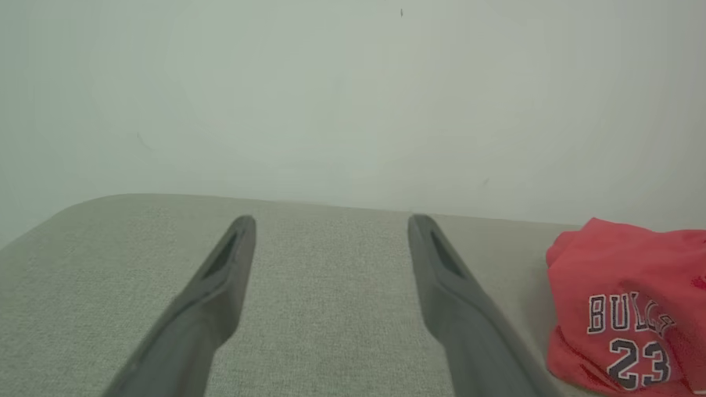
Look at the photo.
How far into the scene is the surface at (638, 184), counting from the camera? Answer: 67.1 cm
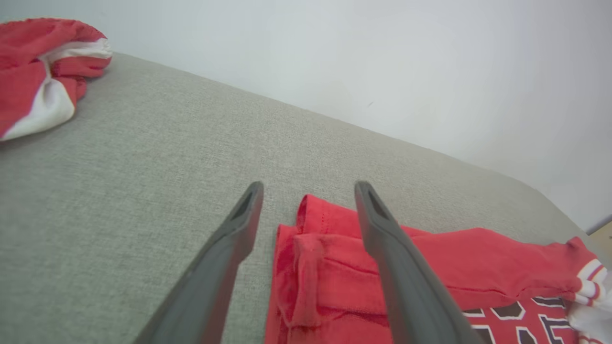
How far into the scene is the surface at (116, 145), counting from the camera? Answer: 17.3 cm
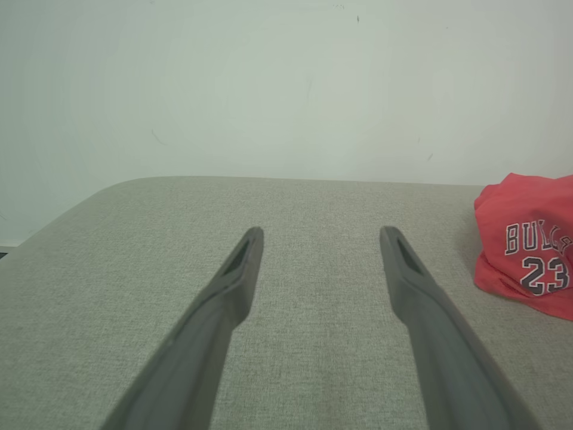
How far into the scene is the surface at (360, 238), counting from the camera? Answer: 30.3 cm
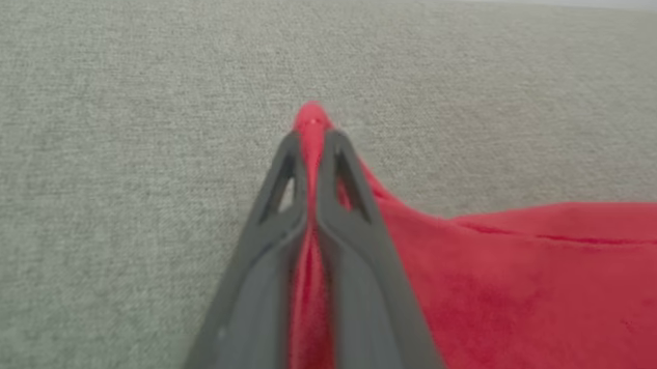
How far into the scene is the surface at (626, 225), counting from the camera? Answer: 16.6 cm
